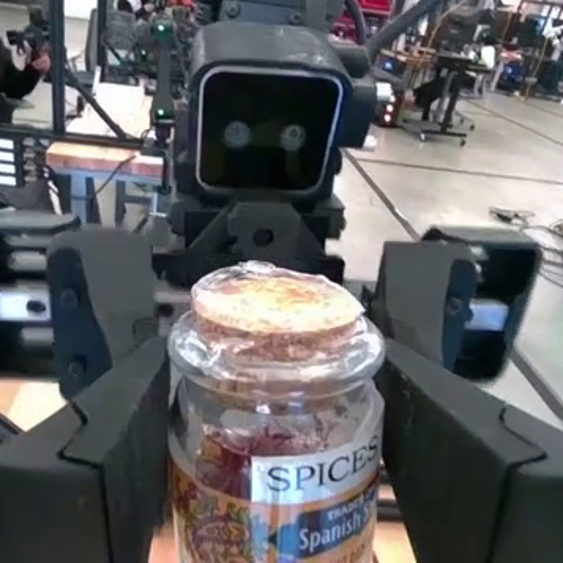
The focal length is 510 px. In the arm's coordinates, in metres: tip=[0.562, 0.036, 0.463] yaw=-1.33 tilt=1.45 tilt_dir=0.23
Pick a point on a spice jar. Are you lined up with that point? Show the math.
Spice jar: at (275, 453)
Where the gripper would land if lowered vertically: (275, 363)
Error right in the image: about -0.003 m
Error up in the image: about -0.029 m
Image right, in the arm's axes = (cos(yaw), sin(yaw)) = (cos(-1.33), sin(-1.33)) = (0.238, -0.971)
Image up, in the arm's axes = (-sin(yaw), cos(yaw)) = (0.971, 0.238)
Move = error right * image right + error up * image up = -0.003 * (0.238, -0.971) + (-0.029) * (0.971, 0.238) = (-0.029, -0.004) m
Goal = tip + move = (0.562, 0.036) + (-0.029, -0.004) = (0.533, 0.032) m
Length of the move = sqrt((-0.029)^2 + (-0.004)^2) = 0.029 m
Lined up (within 0.02 m)? 0.029 >= 0.02, so no
